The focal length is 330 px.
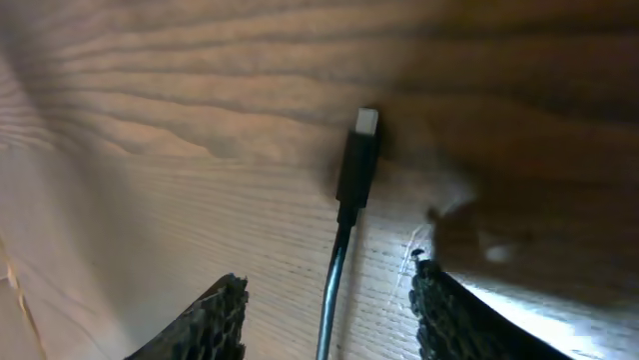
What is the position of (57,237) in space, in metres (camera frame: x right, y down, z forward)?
(-0.287, 0.066, 0.356)

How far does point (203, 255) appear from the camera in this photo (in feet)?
0.592

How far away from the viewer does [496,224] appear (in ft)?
0.284

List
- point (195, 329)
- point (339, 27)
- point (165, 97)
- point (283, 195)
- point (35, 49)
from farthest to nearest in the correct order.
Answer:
point (35, 49) → point (165, 97) → point (283, 195) → point (339, 27) → point (195, 329)

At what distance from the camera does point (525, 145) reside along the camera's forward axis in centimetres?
7.8

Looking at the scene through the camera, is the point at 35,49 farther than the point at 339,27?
Yes

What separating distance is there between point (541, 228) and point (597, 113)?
0.096 ft

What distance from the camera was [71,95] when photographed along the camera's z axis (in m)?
0.228

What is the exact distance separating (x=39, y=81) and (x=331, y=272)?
290mm

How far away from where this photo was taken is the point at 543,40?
7.1cm

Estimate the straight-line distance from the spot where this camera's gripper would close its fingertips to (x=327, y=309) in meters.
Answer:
0.032

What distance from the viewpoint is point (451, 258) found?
96mm

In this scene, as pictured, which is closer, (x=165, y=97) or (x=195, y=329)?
(x=195, y=329)

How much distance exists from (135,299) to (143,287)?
2.9 centimetres

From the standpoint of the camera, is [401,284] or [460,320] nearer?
[460,320]

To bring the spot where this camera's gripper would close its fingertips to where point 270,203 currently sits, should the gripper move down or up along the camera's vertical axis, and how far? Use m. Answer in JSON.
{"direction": "up", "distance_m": 0.024}

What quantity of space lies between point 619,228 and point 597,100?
0.095ft

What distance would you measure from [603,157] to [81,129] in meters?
0.287

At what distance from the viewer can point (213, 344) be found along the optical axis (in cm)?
7.8

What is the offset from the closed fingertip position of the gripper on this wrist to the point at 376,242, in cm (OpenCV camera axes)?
(2.1, -1.3, 1.5)

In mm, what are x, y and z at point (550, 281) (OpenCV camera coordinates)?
(60, 27, 83)

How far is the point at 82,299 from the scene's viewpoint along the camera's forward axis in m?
0.366

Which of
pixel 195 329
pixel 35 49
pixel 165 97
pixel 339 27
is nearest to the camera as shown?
pixel 195 329

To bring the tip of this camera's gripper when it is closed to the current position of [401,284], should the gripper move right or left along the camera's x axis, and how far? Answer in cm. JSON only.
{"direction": "right", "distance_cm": 2.9}

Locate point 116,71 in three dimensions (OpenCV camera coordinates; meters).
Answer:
(-0.114, -0.061, 0.183)

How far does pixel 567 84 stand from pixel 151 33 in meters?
0.165

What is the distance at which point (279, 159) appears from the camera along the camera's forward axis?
0.415 ft
